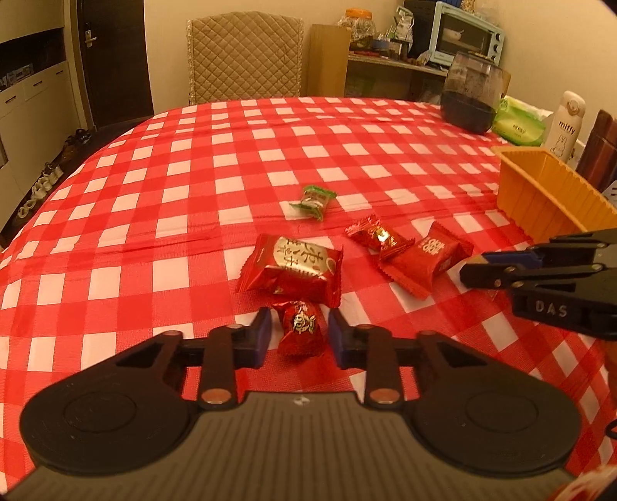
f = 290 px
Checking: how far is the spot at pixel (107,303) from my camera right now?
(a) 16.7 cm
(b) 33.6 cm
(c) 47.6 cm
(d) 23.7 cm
(a)
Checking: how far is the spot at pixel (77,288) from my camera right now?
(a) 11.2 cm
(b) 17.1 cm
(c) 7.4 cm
(b)
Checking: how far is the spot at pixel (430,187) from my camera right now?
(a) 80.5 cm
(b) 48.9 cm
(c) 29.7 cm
(c)
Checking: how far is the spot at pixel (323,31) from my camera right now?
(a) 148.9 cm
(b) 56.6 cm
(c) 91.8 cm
(c)
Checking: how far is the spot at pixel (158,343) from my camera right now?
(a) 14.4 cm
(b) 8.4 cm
(b)
